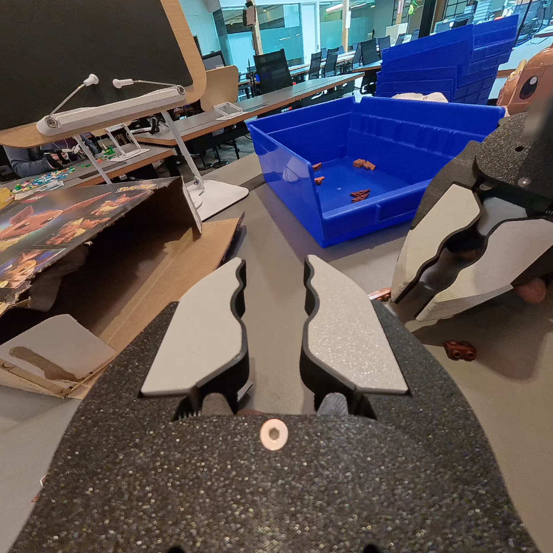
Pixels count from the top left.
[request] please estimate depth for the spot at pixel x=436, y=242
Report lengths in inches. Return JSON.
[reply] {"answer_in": 6.5}
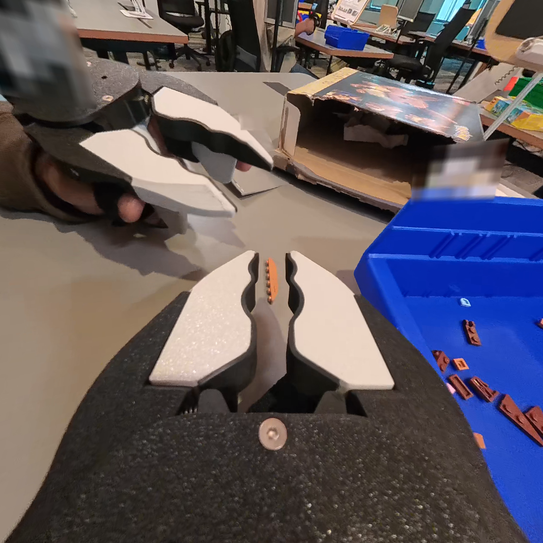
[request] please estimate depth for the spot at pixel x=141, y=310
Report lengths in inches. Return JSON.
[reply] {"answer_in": 7.3}
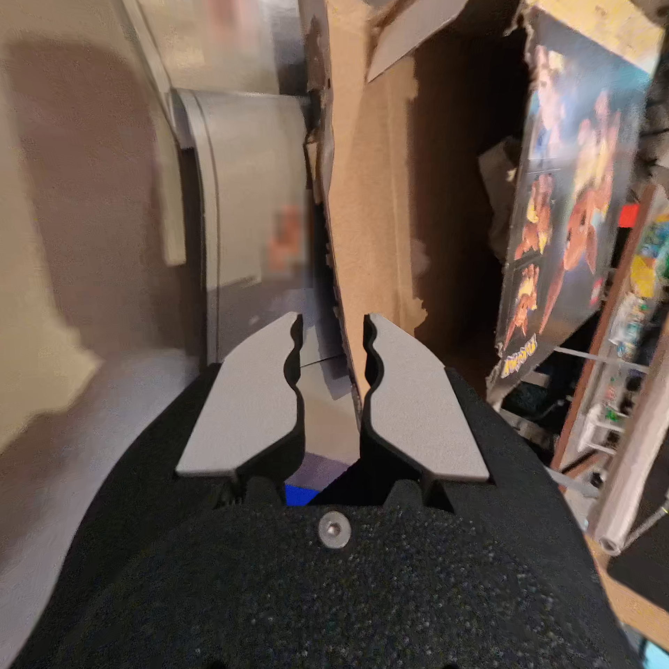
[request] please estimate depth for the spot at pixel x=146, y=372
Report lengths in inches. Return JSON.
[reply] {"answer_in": 6.4}
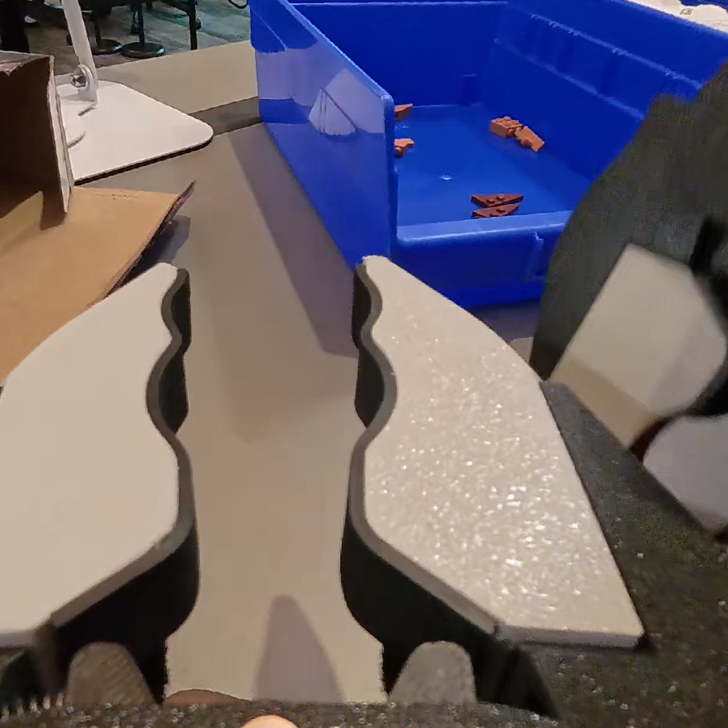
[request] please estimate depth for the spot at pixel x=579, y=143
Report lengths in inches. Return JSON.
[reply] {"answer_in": 17.5}
